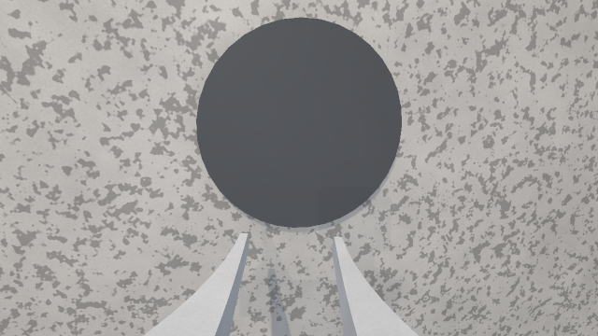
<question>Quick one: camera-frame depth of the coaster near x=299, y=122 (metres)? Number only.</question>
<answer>0.136</answer>
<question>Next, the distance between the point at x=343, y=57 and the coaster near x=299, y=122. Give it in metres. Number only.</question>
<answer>0.038</answer>
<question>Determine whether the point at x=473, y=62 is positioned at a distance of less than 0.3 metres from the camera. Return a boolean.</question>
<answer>True</answer>
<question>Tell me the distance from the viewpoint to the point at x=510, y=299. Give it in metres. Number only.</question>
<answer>0.199</answer>
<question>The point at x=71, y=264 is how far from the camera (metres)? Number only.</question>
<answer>0.138</answer>
